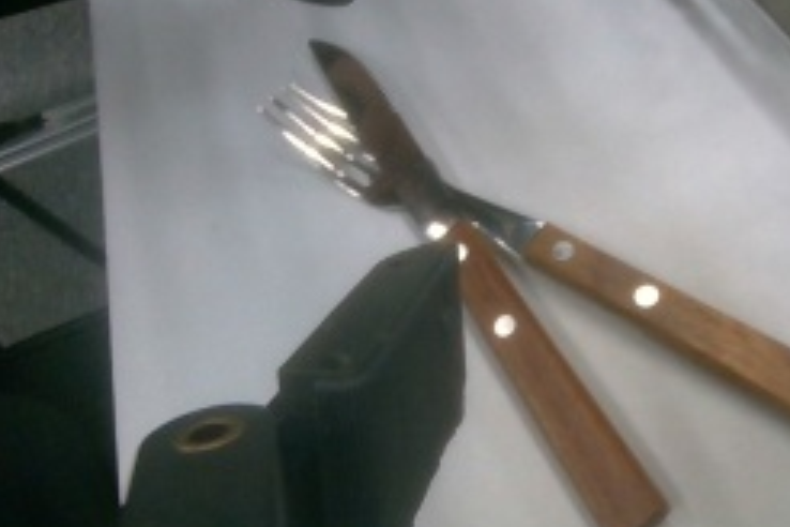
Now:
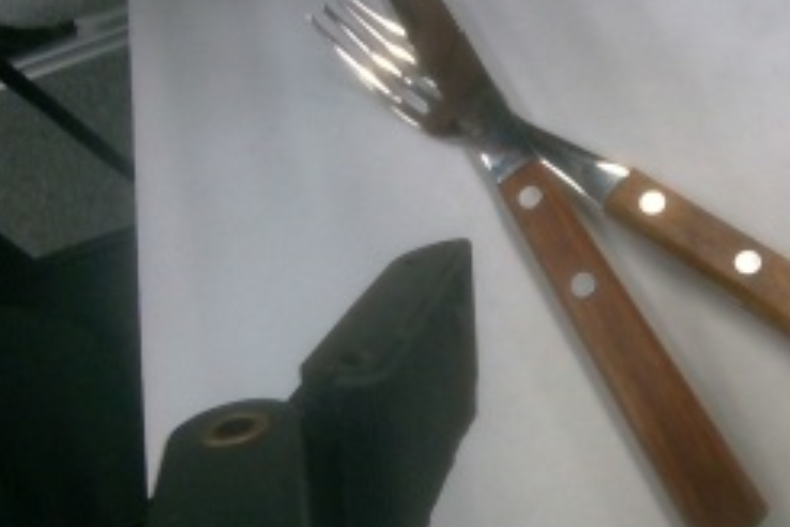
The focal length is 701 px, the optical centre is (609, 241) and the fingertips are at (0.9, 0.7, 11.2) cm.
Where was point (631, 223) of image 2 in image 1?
[546, 269]
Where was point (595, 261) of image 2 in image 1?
[516, 305]
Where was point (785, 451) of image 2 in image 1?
[685, 458]
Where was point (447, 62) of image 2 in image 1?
[387, 139]
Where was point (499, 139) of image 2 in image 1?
[432, 205]
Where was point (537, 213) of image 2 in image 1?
[465, 267]
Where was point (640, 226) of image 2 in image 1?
[554, 272]
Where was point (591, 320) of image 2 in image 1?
[512, 356]
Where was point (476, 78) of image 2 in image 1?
[411, 152]
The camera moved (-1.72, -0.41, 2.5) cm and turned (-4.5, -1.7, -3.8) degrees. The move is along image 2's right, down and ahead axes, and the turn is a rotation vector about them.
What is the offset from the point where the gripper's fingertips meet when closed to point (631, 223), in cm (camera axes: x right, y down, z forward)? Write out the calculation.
Same point in image 1: (546, 269)
Lens distortion: small
Without the rotation = (546, 269) rotated by (4.5, 1.7, 3.8) degrees = (567, 210)
Disparity in x = 567 - 631 = -64 px
Pixels from centre = 567 - 609 = -42 px
Depth = (focal length * move right - pixels from centre * move ahead) / disparity = (701 * (-1.72) - (-42) * 2.5) / (-64) = (-1205.72 - (-105)) / (-64) = -1100.72 / (-64) = 17.2 cm
Right of the camera = (x - centre x) * depth / focal length = (631 - 609) * 17.2 / 701 = 0.5 cm
Down from the camera = (y - centre y) * depth / focal length = (223 - 241) * 17.2 / 701 = -0.4 cm
From the fingertips = (right, down, depth) - fingertips = (0.5, -0.4, 17.2) - (0.9, 0.7, 11.2) = (-0.4, -1.1, 6.0) cm
Between the fingers? no
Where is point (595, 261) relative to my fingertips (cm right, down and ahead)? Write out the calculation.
Same point in image 1: (516, 305)
Lens distortion: small
Without the rotation = (516, 305) rotated by (4.5, 1.7, 3.8) degrees = (535, 244)
Disparity in x = 535 - 595 = -60 px
Pixels from centre = 535 - 609 = -74 px
Depth = (focal length * move right - pixels from centre * move ahead) / disparity = (701 * (-1.72) - (-74) * 2.5) / (-60) = (-1205.72 - (-185)) / (-60) = -1020.72 / (-60) = 17.0 cm
Right of the camera = (x - centre x) * depth / focal length = (595 - 609) * 17.0 / 701 = -0.3 cm
Down from the camera = (y - centre y) * depth / focal length = (261 - 241) * 17.0 / 701 = 0.5 cm
From the fingertips = (right, down, depth) - fingertips = (-0.3, 0.5, 17.0) - (0.9, 0.7, 11.2) = (-1.2, -0.2, 5.8) cm
Between the fingers? no
